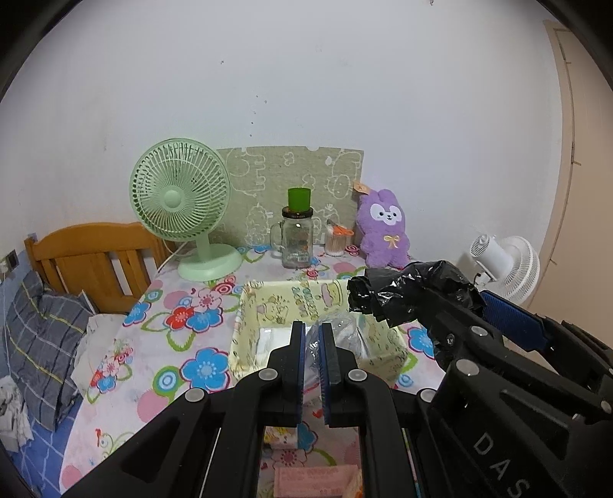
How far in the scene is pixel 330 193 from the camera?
629 mm

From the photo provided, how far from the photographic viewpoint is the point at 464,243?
0.752 metres

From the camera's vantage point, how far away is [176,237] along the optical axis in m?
0.433

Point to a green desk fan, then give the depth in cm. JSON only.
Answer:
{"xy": [180, 199], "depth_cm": 37.0}

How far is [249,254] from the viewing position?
62.9cm

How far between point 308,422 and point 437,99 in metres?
0.836

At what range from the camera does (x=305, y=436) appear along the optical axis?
0.231 metres

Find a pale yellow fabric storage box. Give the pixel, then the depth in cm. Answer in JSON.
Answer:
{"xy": [268, 307], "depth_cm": 35.3}

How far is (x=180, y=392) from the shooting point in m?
0.265

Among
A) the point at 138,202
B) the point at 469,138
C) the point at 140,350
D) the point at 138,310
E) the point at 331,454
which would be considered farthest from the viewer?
the point at 469,138

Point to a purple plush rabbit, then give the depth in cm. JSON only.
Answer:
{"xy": [385, 230], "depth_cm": 56.4}

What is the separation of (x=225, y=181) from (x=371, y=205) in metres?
0.369

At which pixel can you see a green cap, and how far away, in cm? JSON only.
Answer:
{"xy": [299, 200], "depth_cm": 49.9}

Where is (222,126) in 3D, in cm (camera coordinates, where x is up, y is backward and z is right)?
(36.7, -50.3, -22.5)

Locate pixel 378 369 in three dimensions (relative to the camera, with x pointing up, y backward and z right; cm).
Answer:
(-11.1, -23.2, 7.6)

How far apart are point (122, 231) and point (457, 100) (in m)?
1.136

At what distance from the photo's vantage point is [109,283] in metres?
0.654

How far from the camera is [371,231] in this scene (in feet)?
1.890

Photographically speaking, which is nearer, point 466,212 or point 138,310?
point 138,310

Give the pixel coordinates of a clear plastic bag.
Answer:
(345, 333)

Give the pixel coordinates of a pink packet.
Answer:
(314, 479)

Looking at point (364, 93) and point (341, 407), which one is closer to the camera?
point (341, 407)

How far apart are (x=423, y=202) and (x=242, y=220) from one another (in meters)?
0.556
